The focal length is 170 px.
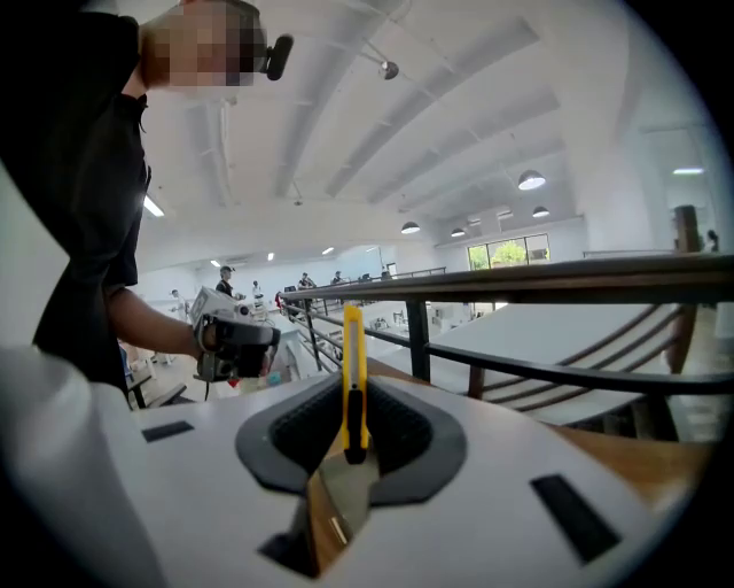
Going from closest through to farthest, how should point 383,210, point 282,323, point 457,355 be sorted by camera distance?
1. point 457,355
2. point 282,323
3. point 383,210

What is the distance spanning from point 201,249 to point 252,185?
78.23 inches

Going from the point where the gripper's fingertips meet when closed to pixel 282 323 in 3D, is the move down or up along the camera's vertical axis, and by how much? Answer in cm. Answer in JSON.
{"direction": "down", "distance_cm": 23.8}

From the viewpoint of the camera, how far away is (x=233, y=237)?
3627 mm

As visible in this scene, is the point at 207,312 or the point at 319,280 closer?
the point at 207,312

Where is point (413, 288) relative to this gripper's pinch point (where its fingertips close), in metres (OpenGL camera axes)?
(0.182, 0.069, -0.429)

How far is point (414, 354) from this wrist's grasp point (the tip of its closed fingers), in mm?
546

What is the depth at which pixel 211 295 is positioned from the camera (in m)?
0.250

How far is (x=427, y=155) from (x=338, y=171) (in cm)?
225.5

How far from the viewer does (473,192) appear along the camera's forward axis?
15.564ft

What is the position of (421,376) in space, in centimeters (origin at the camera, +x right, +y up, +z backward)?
(22.7, -29.7, -57.0)

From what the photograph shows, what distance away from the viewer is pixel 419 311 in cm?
55.3

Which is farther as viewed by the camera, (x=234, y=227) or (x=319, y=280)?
(x=319, y=280)

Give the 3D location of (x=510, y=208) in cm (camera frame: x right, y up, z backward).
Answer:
(506.2, 284.0, -429.6)

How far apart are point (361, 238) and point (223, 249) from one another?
12.820 ft

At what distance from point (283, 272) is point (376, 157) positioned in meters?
4.248

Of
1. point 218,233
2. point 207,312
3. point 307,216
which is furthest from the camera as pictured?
point 307,216

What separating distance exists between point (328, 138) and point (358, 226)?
277.3 cm

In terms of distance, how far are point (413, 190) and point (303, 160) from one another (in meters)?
3.439

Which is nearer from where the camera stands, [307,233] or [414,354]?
[414,354]

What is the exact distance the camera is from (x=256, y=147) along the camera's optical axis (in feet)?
7.459

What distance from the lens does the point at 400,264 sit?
622.2 cm

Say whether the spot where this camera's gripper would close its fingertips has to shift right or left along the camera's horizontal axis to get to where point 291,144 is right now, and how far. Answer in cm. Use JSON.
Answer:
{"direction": "left", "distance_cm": 123.9}

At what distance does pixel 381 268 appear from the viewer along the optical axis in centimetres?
662.1

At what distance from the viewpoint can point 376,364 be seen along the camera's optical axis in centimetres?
62.4

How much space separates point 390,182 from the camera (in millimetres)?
4570

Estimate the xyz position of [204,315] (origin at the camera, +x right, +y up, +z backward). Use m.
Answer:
(-0.258, -0.036, -0.233)
